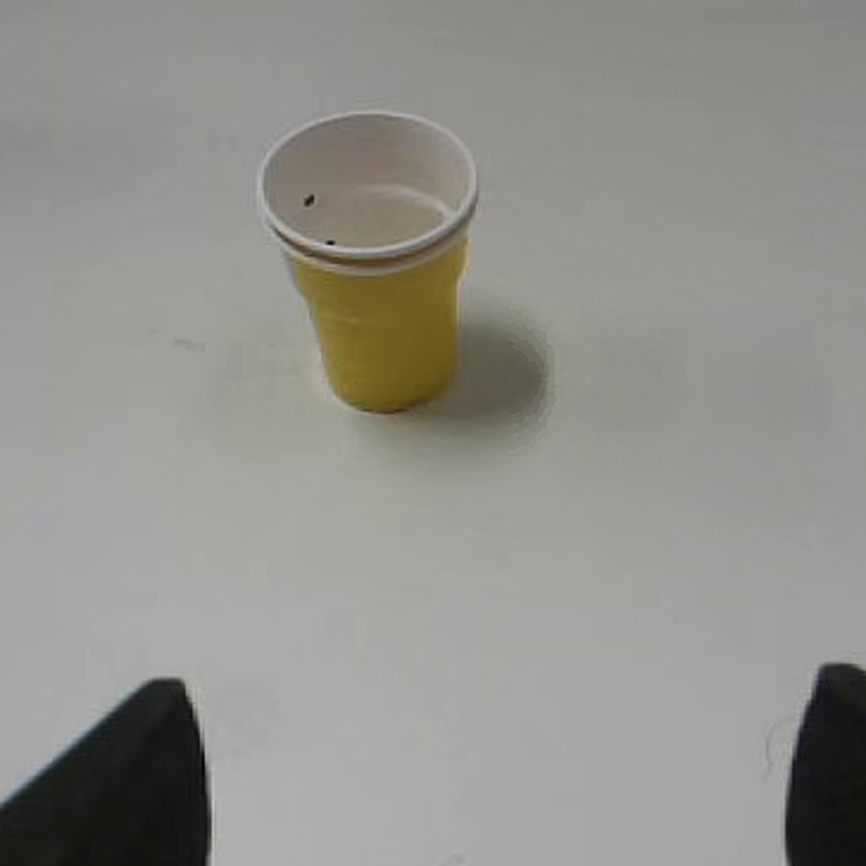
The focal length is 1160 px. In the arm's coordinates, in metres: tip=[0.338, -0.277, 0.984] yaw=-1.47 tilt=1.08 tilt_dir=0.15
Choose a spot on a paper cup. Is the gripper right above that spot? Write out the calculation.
Paper cup: at (372, 262)
Going straight down, the gripper lands: below the image
Error right in the image ≈ -0.047 m
Error up in the image ≈ 0.226 m
Image right, in the arm's axes = (cos(yaw), sin(yaw)) = (cos(-1.47), sin(-1.47)) = (0.101, -0.995)
Image up, in the arm's axes = (-sin(yaw), cos(yaw)) = (0.995, 0.101)
Move = error right × image right + error up × image up = -0.047 × (0.101, -0.995) + 0.226 × (0.995, 0.101) = (0.220, 0.070) m
Goal = tip + move = (0.338, -0.277) + (0.220, 0.070) = (0.558, -0.207) m
Length of the move = √(0.220² + 0.070²) = 0.231 m
Lined up (within 0.02 m)? 0.231 ≥ 0.02, so no
